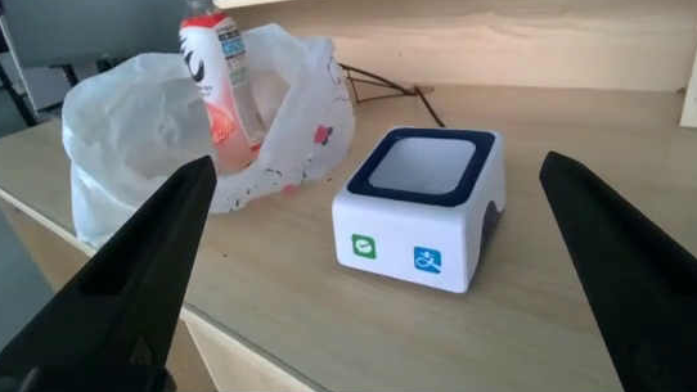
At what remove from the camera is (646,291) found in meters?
0.077

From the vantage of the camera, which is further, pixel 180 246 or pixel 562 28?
pixel 562 28

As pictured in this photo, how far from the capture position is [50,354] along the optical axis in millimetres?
63

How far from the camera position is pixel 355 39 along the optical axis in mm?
707

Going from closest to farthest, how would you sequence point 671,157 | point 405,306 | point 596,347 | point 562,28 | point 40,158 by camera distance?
point 596,347 → point 405,306 → point 671,157 → point 562,28 → point 40,158

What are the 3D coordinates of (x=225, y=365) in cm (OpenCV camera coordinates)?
(-9.3, 12.9, 32.2)

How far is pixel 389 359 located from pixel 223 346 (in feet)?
0.415

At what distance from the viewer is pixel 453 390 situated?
0.223 metres

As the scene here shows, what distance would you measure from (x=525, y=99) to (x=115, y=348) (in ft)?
1.809

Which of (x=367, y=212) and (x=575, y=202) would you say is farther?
(x=367, y=212)

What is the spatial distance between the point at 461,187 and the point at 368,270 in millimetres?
87

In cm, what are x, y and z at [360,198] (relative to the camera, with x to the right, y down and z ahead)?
(0.8, 0.2, 28.4)

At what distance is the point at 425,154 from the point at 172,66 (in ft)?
1.108

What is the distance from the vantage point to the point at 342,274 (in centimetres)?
31.1

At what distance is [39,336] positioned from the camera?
0.066 m

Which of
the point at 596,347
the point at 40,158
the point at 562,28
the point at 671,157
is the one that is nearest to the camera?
the point at 596,347

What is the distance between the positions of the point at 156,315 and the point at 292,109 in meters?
0.340

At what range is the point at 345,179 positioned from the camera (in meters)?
0.433

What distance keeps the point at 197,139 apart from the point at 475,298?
418mm

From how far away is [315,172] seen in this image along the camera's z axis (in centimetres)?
43.9

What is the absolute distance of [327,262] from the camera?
32.6cm

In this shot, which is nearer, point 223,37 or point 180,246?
point 180,246

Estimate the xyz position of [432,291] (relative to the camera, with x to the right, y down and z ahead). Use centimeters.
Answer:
(5.6, 6.3, 28.0)
